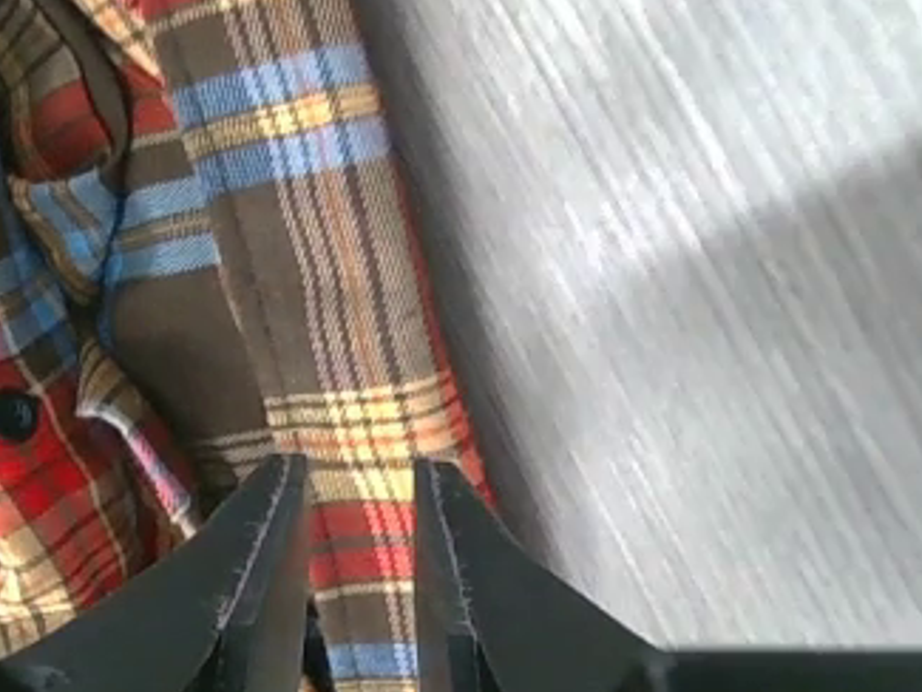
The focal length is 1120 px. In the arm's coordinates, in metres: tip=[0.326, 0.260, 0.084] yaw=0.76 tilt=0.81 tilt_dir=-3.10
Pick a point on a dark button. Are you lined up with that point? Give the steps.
Dark button: pixel (15, 412)
Going straight down, the gripper lands at: (601, 335)
Error right in the image ~ -0.124 m
Error up in the image ~ -0.036 m
Image right, in the arm's axes = (cos(yaw), sin(yaw)) = (cos(0.76), sin(0.76)) = (0.725, 0.689)
Image up, in the arm's axes = (-sin(yaw), cos(yaw)) = (-0.689, 0.725)
Move = error right * image right + error up * image up = -0.124 * (0.725, 0.689) + (-0.036) * (-0.689, 0.725) = (-0.065, -0.112) m
Goal = tip + move = (0.326, 0.260) + (-0.065, -0.112) = (0.261, 0.148) m
Length of the move = sqrt((-0.065)**2 + (-0.112)**2) = 0.129 m
Lined up (within 0.02 m)? 0.129 >= 0.02, so no
